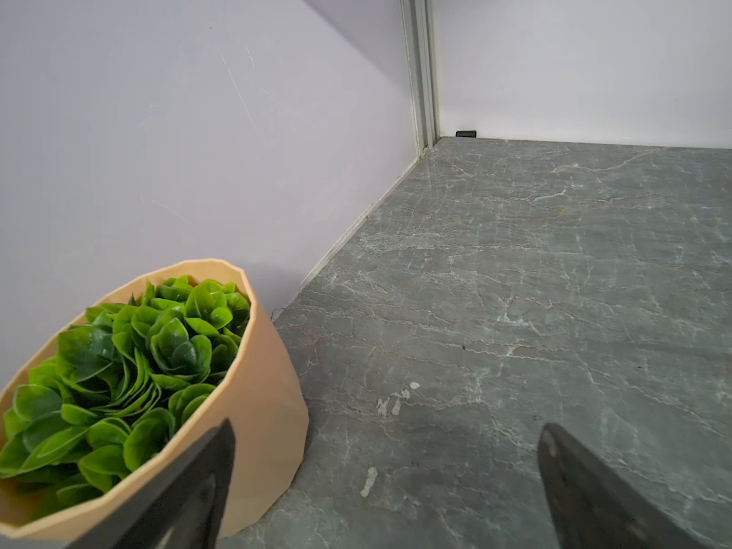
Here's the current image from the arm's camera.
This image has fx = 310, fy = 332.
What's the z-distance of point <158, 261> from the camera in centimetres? About 28.0 centimetres.
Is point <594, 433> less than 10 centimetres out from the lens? No.
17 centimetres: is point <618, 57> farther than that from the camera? Yes.
